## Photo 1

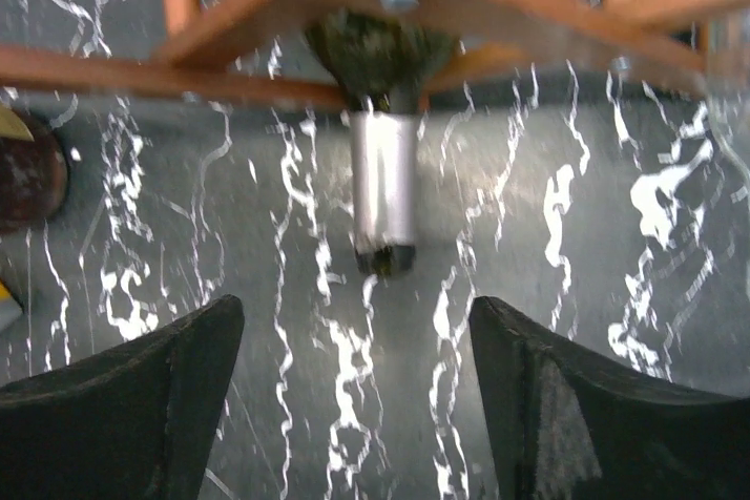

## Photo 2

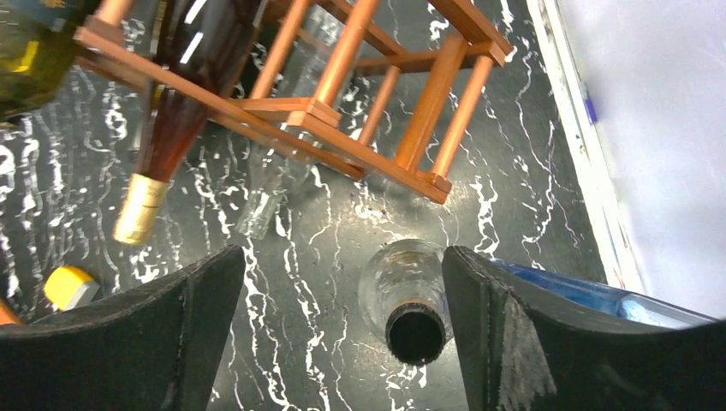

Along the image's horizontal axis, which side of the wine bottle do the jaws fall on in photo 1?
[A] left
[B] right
B
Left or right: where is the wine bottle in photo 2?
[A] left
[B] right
A
